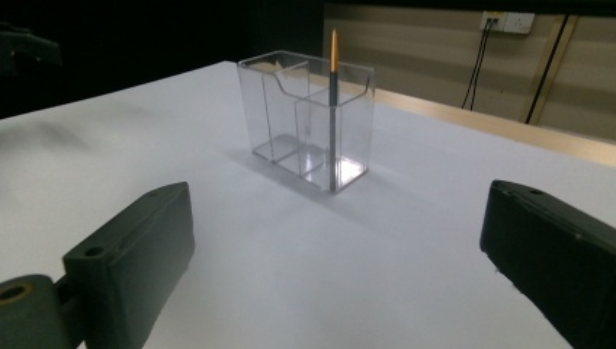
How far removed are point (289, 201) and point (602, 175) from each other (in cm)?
29.1

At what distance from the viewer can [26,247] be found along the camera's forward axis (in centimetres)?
25.0

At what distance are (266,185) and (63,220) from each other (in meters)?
0.181

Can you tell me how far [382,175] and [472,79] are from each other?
1.311 metres

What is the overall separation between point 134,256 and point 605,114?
1568 mm

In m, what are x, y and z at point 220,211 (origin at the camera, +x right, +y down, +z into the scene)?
(-0.076, 0.033, 0.275)

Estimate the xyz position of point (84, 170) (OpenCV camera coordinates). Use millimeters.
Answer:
(-243, -3, 343)

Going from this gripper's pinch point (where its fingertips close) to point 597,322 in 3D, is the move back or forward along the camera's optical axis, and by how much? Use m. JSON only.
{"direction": "back", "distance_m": 0.055}

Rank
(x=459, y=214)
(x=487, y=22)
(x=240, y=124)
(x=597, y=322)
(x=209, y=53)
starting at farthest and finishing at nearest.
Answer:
(x=487, y=22), (x=209, y=53), (x=240, y=124), (x=459, y=214), (x=597, y=322)

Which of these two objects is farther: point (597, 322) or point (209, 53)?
point (209, 53)

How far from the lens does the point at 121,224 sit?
0.060 metres

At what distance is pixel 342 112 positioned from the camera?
247 mm

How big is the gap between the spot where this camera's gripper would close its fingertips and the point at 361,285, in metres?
0.117

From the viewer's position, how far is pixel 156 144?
0.387 meters

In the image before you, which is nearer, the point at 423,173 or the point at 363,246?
the point at 363,246

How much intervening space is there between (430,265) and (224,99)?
1.332 feet

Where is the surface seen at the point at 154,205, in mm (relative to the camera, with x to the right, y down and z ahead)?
(-33, 7, 68)

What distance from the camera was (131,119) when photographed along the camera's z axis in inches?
17.77

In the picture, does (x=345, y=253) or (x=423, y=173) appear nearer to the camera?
(x=345, y=253)

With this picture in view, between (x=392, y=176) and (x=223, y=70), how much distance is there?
18.57 inches

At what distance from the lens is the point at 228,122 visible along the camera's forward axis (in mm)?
429

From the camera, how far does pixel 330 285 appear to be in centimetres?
20.7

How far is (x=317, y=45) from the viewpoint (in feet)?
4.831

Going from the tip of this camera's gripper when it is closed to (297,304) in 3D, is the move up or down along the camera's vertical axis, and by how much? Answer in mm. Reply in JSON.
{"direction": "down", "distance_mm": 75}

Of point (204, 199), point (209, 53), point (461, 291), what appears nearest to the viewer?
point (461, 291)

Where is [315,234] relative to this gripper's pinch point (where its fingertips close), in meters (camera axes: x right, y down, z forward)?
(-0.002, 0.041, 0.134)

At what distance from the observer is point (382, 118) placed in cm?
41.5
